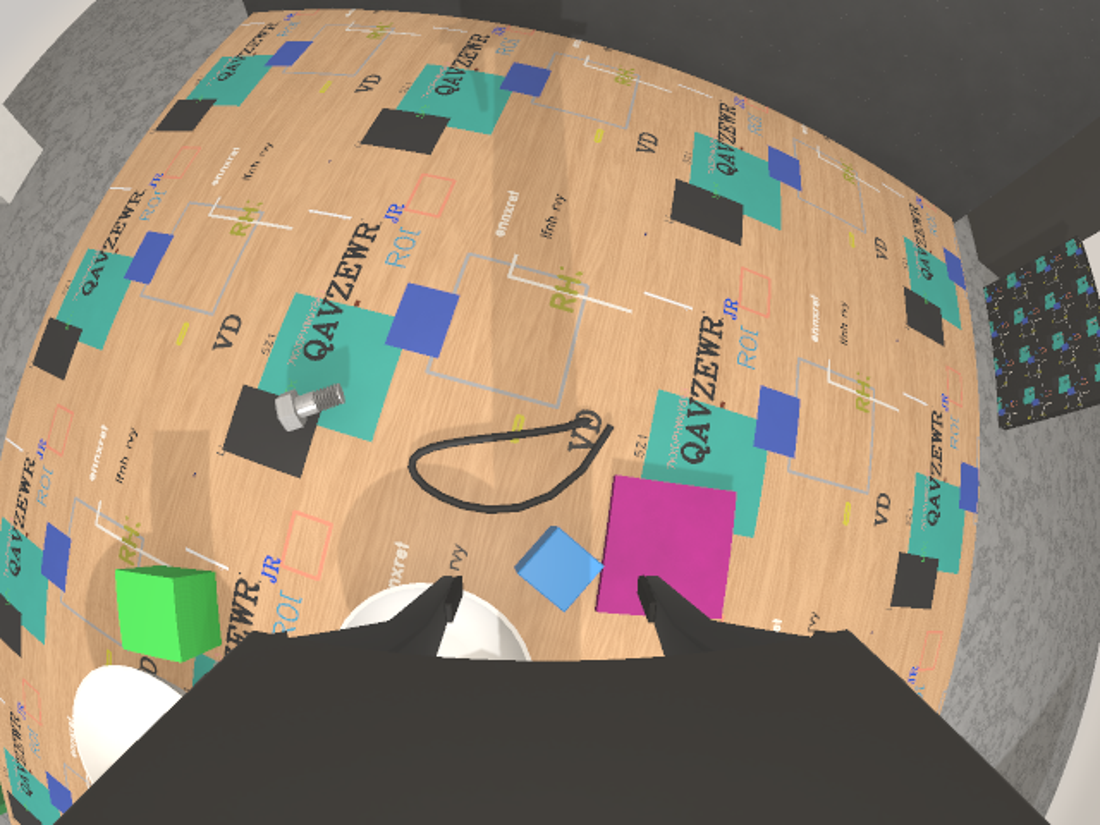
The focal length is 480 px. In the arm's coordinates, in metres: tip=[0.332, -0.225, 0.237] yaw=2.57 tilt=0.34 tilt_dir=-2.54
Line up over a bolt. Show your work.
Bolt: at (306, 404)
Going straight down, the gripper lands at: (513, 545)
Gap right in the picture ≈ -0.147 m
Gap up in the picture ≈ 0.091 m
Picture right, in the arm's axes = (cos(yaw), sin(yaw)) = (cos(2.57), sin(2.57)) = (-0.841, 0.541)
Picture up, in the arm's axes = (-sin(yaw), cos(yaw)) = (-0.541, -0.841)
Move = gap right × picture right + gap up × picture up = -0.147 × (-0.841, 0.541) + 0.091 × (-0.541, -0.841) = (0.074, -0.156) m
Target = tip + move = (0.332, -0.225) + (0.074, -0.156) = (0.406, -0.381) m
Length of the move = √(0.074² + (-0.156)²) = 0.173 m
Lined up already (within 0.02 m)? 0.173 ≥ 0.02, so no
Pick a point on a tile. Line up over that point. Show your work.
Tile: at (666, 543)
Going straight down, the gripper lands at: (513, 545)
Gap right in the picture ≈ 0.108 m
Gap up in the picture ≈ -0.002 m
Picture right, in the arm's axes = (cos(yaw), sin(yaw)) = (cos(2.57), sin(2.57)) = (-0.841, 0.541)
Picture up, in the arm's axes = (-sin(yaw), cos(yaw)) = (-0.541, -0.841)
Move = gap right × picture right + gap up × picture up = 0.108 × (-0.841, 0.541) + (-0.002) × (-0.541, -0.841) = (-0.090, 0.060) m
Target = tip + move = (0.332, -0.225) + (-0.090, 0.060) = (0.242, -0.165) m
Length of the move = √((-0.090)² + 0.060²) = 0.108 m
Lined up already (within 0.02 m)? 0.108 ≥ 0.02, so no
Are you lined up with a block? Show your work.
Block: at (557, 568)
Going straight down, the gripper lands at: (513, 545)
Gap right in the picture ≈ 0.025 m
Gap up in the picture ≈ -0.013 m
Picture right, in the arm's axes = (cos(yaw), sin(yaw)) = (cos(2.57), sin(2.57)) = (-0.841, 0.541)
Picture up, in the arm's axes = (-sin(yaw), cos(yaw)) = (-0.541, -0.841)
Move = gap right × picture right + gap up × picture up = 0.025 × (-0.841, 0.541) + (-0.013) × (-0.541, -0.841) = (-0.014, 0.024) m
Target = tip + move = (0.332, -0.225) + (-0.014, 0.024) = (0.318, -0.201) m
Length of the move = √((-0.014)² + 0.024²) = 0.028 m
Lined up (within 0.02 m)? 0.028 ≥ 0.02, so no
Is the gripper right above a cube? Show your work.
Cube: at (167, 611)
Going straight down, the gripper lands at: (513, 545)
Gap right in the picture ≈ -0.234 m
Gap up in the picture ≈ -0.056 m
Picture right, in the arm's axes = (cos(yaw), sin(yaw)) = (cos(2.57), sin(2.57)) = (-0.841, 0.541)
Picture up, in the arm's axes = (-sin(yaw), cos(yaw)) = (-0.541, -0.841)
Move = gap right × picture right + gap up × picture up = -0.234 × (-0.841, 0.541) + (-0.056) × (-0.541, -0.841) = (0.227, -0.079) m
Target = tip + move = (0.332, -0.225) + (0.227, -0.079) = (0.559, -0.304) m
Length of the move = √(0.227² + (-0.079)²) = 0.240 m
Lined up (within 0.02 m)? 0.240 ≥ 0.02, so no
